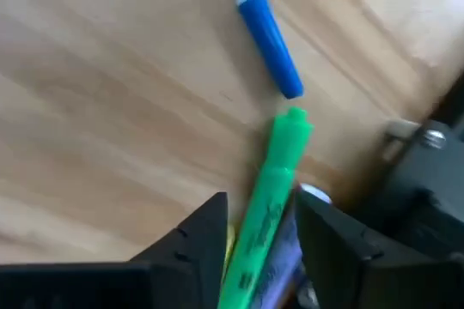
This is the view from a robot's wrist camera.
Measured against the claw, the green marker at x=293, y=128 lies right.
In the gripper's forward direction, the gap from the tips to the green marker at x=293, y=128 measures 1.5 inches.
